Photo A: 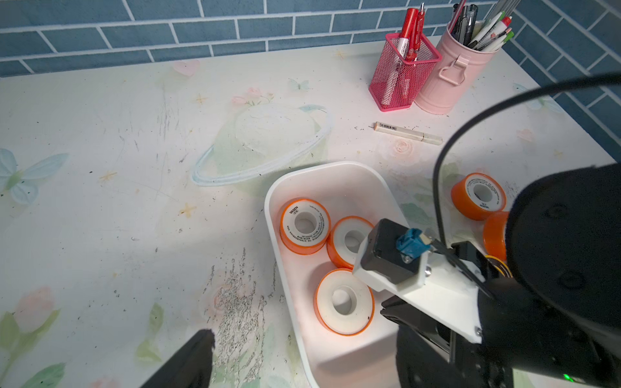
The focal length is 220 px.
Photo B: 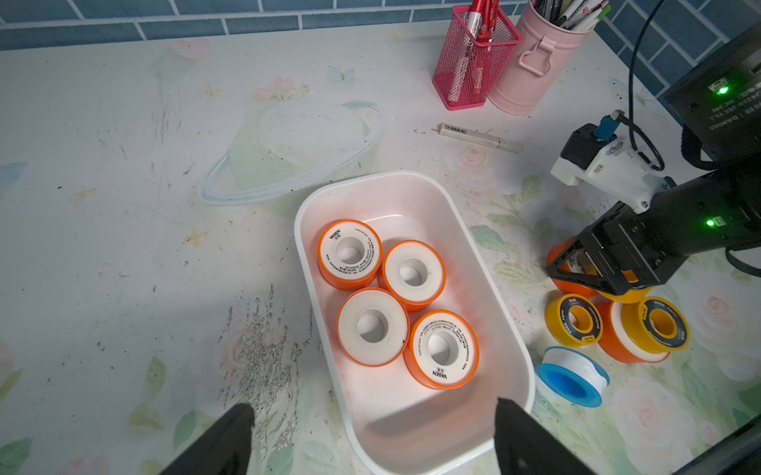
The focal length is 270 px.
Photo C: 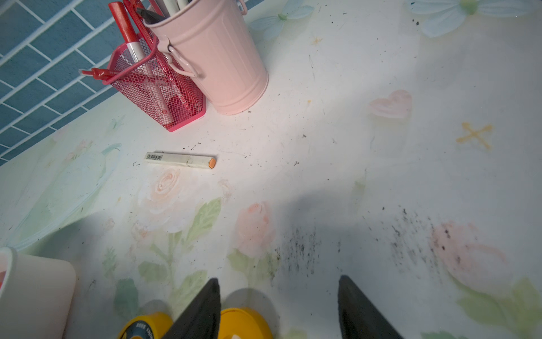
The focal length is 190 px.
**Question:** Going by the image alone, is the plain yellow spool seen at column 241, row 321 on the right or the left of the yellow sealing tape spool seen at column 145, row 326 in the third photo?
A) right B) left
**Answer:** A

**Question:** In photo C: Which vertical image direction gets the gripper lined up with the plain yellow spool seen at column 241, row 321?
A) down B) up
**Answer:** A

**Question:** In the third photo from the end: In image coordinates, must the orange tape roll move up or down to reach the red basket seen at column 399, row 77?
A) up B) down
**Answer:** A

